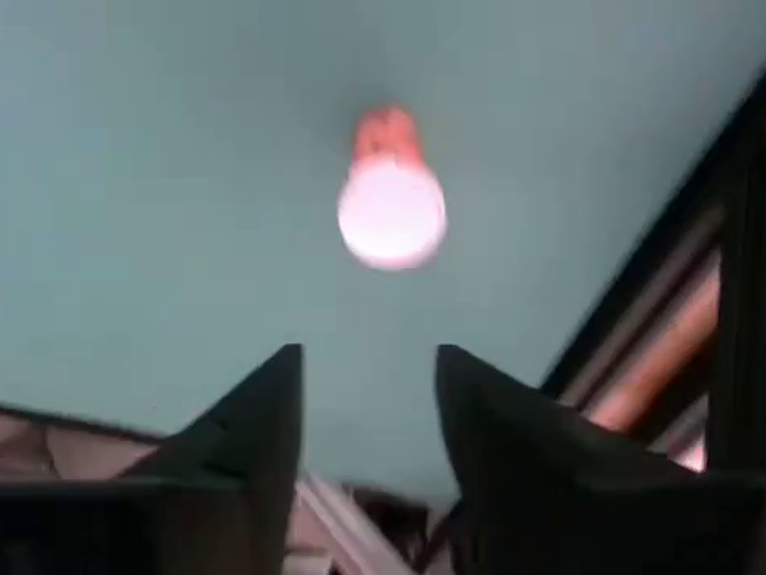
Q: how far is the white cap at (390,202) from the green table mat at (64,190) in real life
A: 13.1 cm
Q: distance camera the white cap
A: It's roughly 12.3 cm from the lens.
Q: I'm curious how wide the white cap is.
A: Roughly 2.5 cm.
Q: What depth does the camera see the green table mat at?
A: The depth is 19.0 cm.
